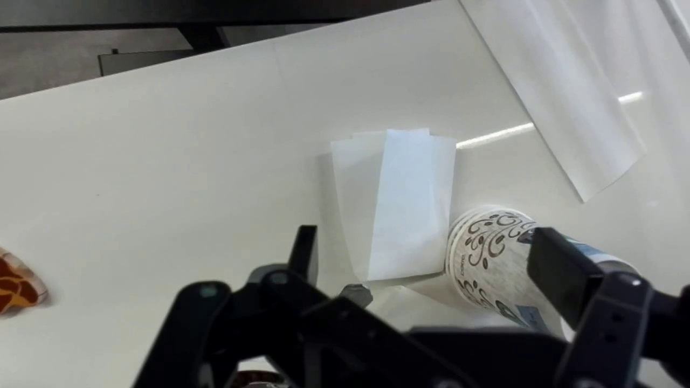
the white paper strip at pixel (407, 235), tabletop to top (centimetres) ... 4.7
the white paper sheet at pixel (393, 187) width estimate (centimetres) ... 9.0
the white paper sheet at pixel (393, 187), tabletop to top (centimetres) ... 4.9
